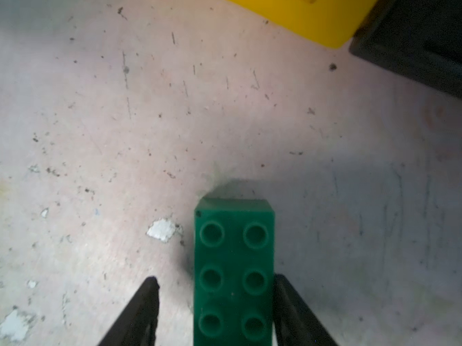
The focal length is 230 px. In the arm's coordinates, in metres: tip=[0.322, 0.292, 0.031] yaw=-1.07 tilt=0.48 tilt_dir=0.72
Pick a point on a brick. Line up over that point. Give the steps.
Brick: pixel (234, 253)
Going straight down, the gripper lands at: (209, 288)
Offset right in the image: about 0.010 m
Offset up in the image: about 0.015 m
Image right, in the arm's axes = (cos(yaw), sin(yaw)) = (cos(-1.07), sin(-1.07)) = (0.480, -0.877)
Image up, in the arm's axes = (-sin(yaw), cos(yaw)) = (0.877, 0.480)
Move = offset right * image right + offset up * image up = 0.010 * (0.480, -0.877) + 0.015 * (0.877, 0.480) = (0.018, -0.002) m
Target = tip + move = (0.322, 0.292) + (0.018, -0.002) = (0.340, 0.290) m
Distance to move = sqrt(0.018^2 + (-0.002)^2) = 0.018 m
Already lined up (within 0.02 m)? 0.018 < 0.02, so yes
